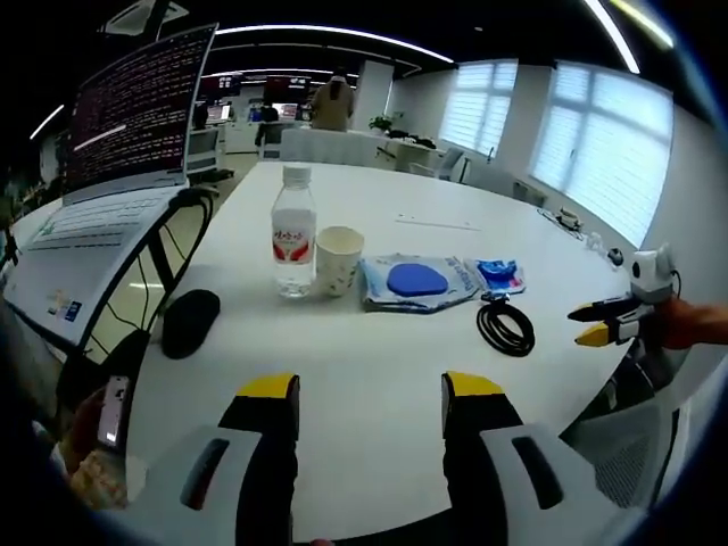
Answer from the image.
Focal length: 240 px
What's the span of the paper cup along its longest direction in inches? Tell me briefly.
3.8 in.

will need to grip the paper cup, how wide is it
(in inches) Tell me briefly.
Roughly 2.1 in.

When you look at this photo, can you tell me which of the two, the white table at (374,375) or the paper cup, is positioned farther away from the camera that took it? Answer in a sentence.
The paper cup is the more distant one.

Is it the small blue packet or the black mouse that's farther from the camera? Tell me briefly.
Farther: the small blue packet

